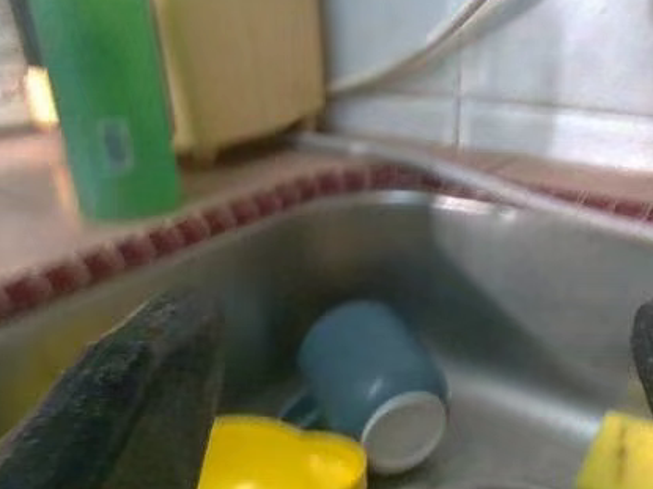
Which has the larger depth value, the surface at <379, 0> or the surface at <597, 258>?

surface at <379, 0>

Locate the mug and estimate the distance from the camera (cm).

<368, 378>, 37.7 centimeters

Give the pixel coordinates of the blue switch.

Not in frame.

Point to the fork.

Fork not found.

